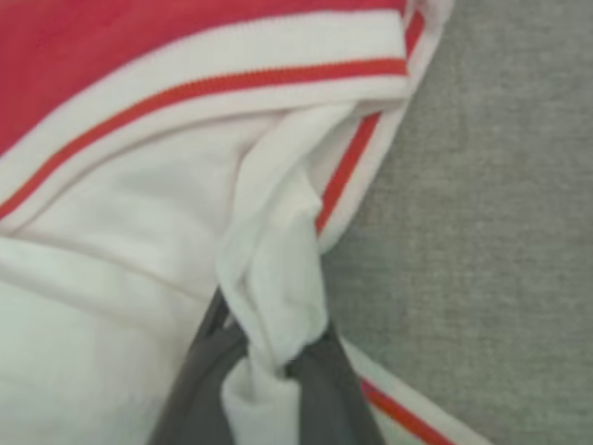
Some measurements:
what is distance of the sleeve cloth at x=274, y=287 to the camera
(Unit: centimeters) 8.1 cm
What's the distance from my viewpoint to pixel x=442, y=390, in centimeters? 9.5 cm
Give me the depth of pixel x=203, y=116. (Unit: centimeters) 9.1 cm
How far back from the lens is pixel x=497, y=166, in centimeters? 10.1 cm
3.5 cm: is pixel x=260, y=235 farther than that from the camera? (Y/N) Y
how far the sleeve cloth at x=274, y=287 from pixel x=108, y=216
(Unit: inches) 1.7 in
